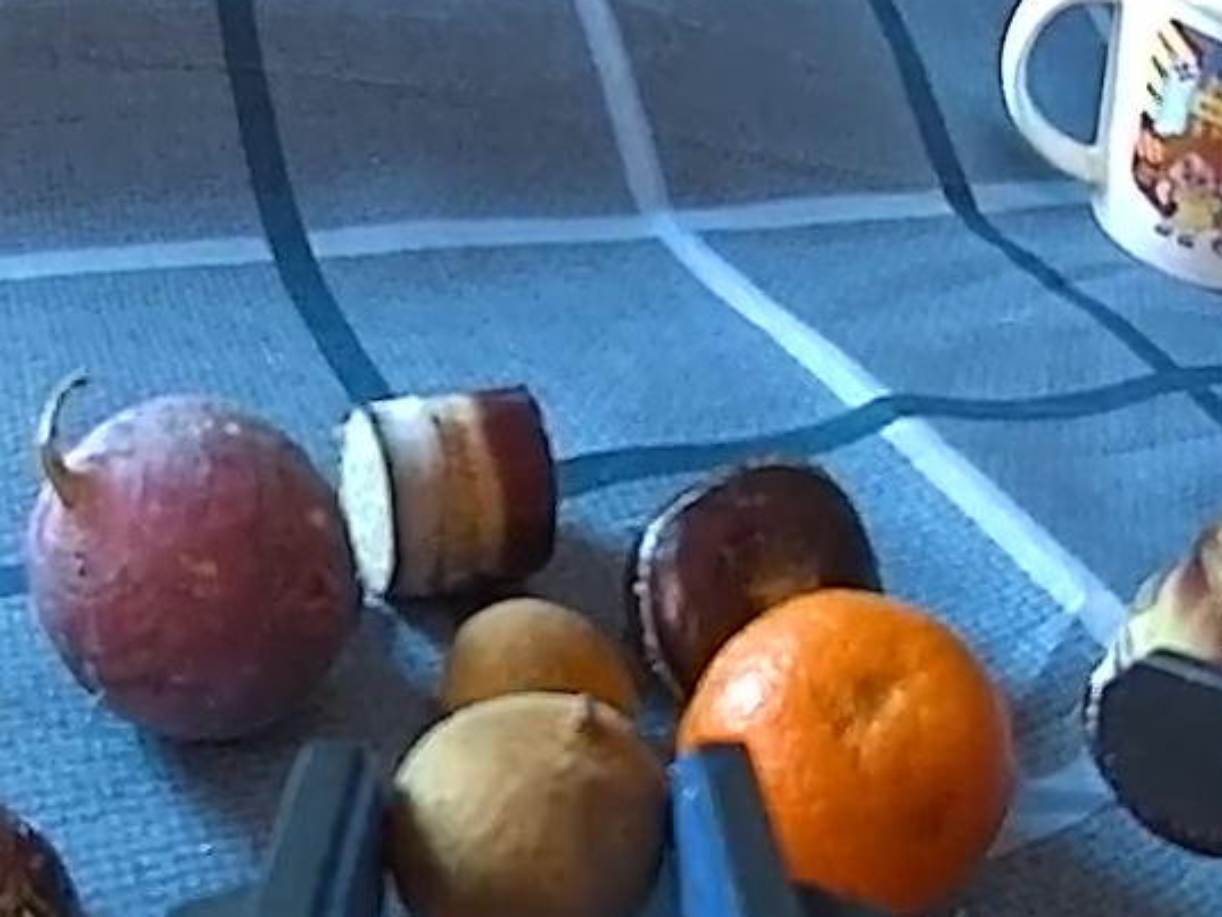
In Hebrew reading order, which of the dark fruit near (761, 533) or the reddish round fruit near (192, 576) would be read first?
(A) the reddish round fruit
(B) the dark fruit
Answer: (B)
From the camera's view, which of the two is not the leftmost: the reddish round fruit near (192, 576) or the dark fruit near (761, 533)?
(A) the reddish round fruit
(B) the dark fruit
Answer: (B)
